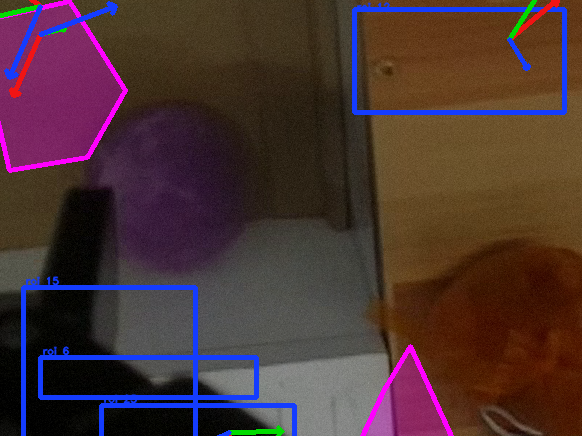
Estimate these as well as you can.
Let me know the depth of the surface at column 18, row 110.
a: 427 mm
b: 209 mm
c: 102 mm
a
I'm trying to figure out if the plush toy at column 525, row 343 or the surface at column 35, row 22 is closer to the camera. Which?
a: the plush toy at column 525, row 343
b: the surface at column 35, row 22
a
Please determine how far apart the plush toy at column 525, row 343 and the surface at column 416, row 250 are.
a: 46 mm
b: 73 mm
a
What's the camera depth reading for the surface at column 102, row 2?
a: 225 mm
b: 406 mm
b
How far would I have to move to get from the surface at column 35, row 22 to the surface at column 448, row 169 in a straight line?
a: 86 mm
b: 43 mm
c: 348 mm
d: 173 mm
d
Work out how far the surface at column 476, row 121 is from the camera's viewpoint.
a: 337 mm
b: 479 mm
a
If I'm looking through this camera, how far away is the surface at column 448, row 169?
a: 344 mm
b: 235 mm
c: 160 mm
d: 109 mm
a
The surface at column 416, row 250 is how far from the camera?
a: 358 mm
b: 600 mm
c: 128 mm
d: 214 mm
a
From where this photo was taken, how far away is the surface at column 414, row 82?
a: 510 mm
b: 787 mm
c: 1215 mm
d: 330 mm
d
